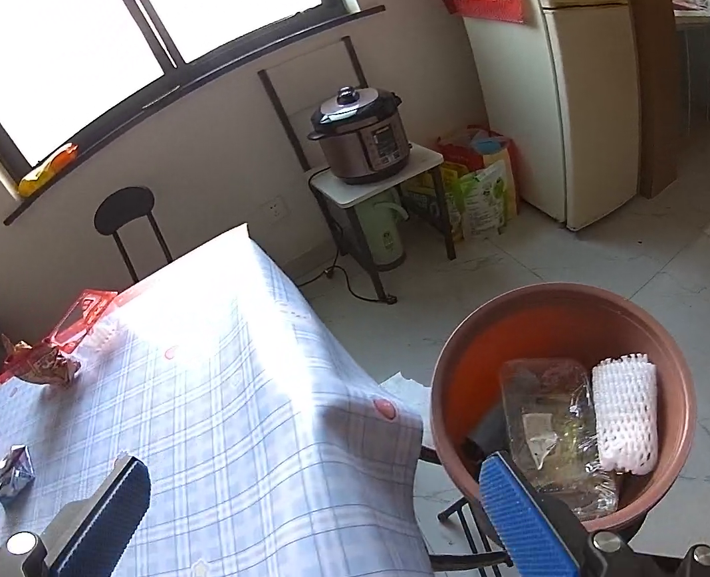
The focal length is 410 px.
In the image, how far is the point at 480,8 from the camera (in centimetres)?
113.3

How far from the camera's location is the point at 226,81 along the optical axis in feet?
4.009

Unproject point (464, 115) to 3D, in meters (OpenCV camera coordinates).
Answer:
(0.489, -0.767, 1.649)

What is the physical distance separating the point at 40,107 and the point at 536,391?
5.443ft

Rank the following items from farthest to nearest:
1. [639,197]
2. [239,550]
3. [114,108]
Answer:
[639,197] > [114,108] > [239,550]

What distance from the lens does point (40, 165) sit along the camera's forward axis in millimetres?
1134

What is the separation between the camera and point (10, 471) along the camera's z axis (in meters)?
0.370

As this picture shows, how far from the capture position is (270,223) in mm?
1579

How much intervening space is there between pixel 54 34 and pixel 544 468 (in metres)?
1.741

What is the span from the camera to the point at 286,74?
1298 mm

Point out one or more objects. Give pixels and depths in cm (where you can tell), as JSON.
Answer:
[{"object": "brown round bin", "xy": [563, 323], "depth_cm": 40.3}, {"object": "white foam net sleeve", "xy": [624, 413]}]

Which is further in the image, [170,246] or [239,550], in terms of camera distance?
[170,246]

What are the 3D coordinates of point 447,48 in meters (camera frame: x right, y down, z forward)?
(0.399, -0.993, 1.446)

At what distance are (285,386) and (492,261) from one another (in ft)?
4.201

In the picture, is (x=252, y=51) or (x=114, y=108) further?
(x=252, y=51)

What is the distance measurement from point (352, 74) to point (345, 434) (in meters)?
1.421

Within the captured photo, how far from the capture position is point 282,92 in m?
1.325

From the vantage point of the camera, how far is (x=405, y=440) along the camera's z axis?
0.334 metres
